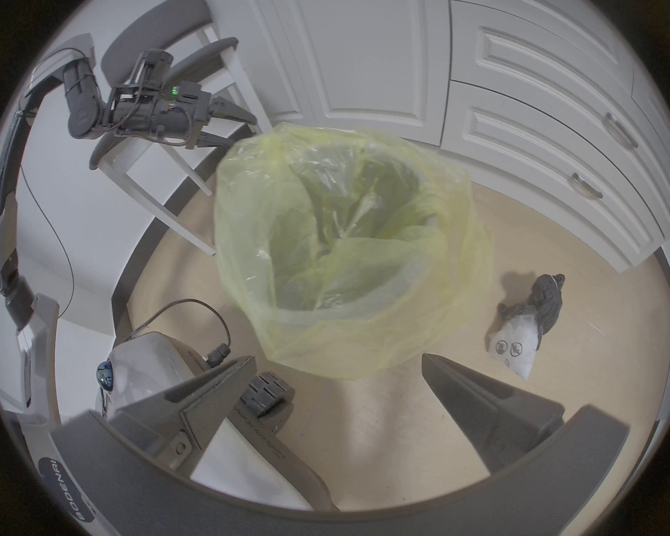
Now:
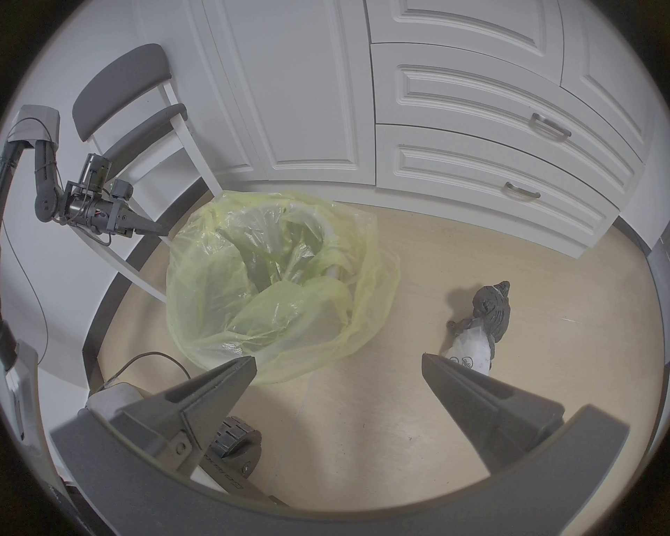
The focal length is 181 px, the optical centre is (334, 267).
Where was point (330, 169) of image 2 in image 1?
[392, 122]
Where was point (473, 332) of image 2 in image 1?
[525, 319]
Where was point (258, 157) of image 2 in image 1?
[310, 104]
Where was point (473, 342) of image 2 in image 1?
[525, 329]
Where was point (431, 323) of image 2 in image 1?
[483, 302]
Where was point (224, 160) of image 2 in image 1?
[270, 106]
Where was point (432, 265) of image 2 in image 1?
[491, 242]
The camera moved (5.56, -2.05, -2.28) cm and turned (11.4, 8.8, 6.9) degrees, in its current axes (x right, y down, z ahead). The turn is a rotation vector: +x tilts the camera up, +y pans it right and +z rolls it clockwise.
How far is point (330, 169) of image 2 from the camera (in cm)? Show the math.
Same point in image 1: (392, 122)
Lens distortion: too large to triangulate
Depth ≈ 50.7 cm
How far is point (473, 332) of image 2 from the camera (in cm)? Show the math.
Same point in image 1: (525, 319)
Lens distortion: too large to triangulate
Depth ≈ 26.7 cm
